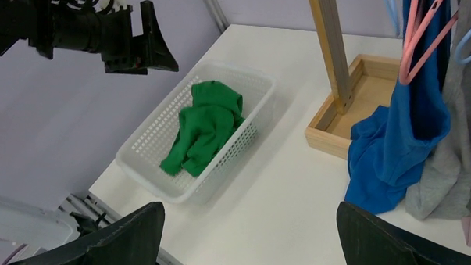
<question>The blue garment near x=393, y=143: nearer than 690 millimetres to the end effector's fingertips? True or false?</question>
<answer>True</answer>
